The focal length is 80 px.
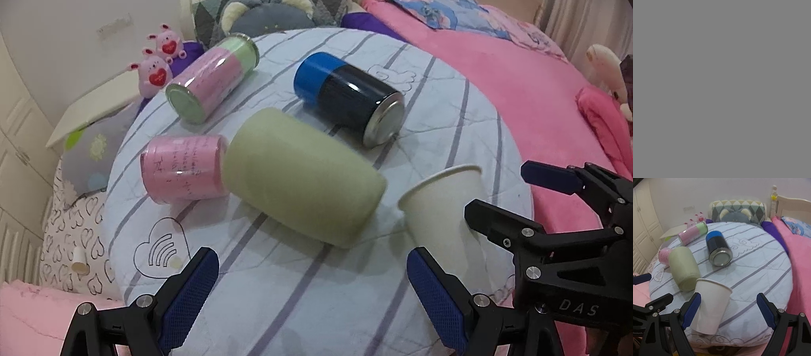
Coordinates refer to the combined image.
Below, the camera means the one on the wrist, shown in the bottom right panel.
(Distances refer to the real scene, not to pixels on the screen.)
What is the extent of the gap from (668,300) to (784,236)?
2.841 feet

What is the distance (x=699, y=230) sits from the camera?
0.335 m

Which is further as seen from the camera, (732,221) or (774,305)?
(732,221)

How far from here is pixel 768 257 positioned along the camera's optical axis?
0.233m

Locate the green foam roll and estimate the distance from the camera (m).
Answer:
(683,268), 0.169 m

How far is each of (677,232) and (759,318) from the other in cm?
149.0

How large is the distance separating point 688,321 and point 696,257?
0.236 meters

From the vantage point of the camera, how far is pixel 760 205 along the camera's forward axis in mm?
744

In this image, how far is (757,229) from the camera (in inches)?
14.12

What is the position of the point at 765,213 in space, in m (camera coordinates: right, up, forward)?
(0.505, 0.658, 0.769)

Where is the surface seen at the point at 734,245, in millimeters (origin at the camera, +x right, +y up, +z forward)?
(42, 75, 290)

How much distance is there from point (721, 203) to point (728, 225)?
0.766 meters

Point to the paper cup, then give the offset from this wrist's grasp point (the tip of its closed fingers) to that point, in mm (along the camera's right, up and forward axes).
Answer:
(712, 306), offset (-26, -17, -8)

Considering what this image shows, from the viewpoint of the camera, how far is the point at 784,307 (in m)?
0.139

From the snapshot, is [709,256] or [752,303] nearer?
[752,303]

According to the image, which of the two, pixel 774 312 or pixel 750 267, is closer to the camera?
pixel 774 312

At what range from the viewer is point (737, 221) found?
31.39 inches

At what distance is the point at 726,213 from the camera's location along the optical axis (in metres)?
0.819

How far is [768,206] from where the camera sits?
2.602 feet

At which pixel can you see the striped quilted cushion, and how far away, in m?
(757, 265), 0.219 m
